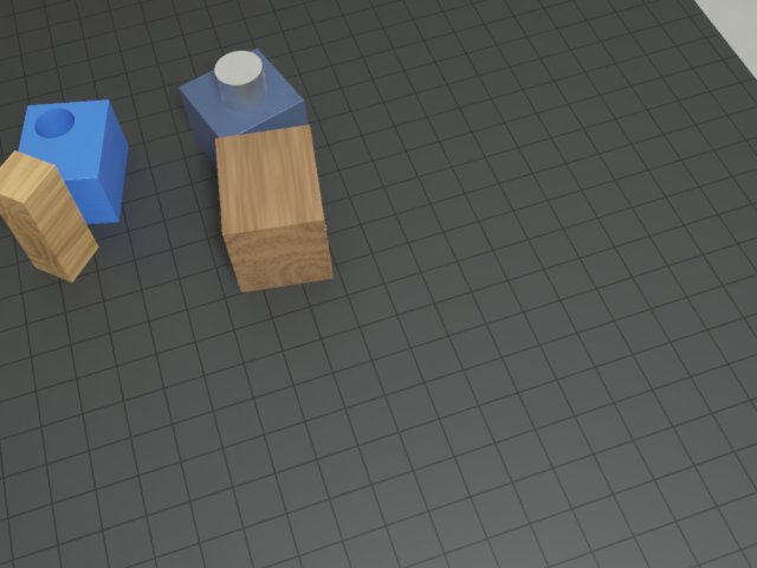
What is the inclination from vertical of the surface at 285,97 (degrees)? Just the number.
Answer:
90
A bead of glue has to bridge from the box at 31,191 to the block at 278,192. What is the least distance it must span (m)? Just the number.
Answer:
0.10
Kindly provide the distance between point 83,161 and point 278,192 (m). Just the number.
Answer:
0.16
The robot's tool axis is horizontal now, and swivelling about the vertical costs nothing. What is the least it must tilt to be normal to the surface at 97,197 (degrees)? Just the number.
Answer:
0
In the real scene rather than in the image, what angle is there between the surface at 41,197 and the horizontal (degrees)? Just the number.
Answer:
90
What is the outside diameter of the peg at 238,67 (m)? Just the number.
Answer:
0.03
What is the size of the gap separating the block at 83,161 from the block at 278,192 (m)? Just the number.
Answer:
0.09
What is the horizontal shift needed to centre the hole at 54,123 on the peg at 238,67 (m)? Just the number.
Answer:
0.15
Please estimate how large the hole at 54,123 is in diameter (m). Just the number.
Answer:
0.03
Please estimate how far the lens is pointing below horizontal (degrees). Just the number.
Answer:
58
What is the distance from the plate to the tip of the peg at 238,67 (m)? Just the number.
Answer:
0.03
